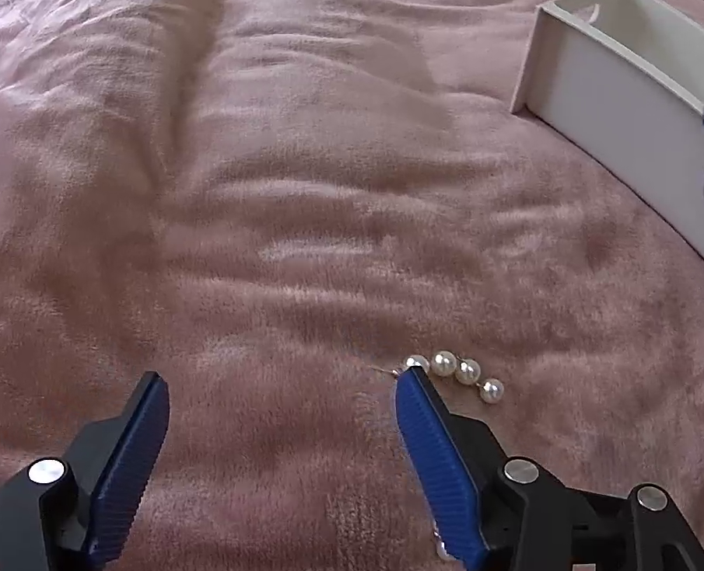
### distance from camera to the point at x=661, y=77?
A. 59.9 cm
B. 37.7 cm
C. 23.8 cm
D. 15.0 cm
C. 23.8 cm

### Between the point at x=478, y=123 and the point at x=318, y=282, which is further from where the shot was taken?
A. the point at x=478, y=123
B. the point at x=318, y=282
A. the point at x=478, y=123

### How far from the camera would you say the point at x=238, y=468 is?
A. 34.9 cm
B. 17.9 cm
B. 17.9 cm

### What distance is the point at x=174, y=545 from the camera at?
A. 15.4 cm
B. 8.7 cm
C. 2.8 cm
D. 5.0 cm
A. 15.4 cm

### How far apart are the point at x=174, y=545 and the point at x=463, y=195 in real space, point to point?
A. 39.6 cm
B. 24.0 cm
B. 24.0 cm

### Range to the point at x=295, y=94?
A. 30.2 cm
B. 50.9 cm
A. 30.2 cm

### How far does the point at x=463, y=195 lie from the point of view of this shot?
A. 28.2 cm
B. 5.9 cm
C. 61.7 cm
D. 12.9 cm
A. 28.2 cm

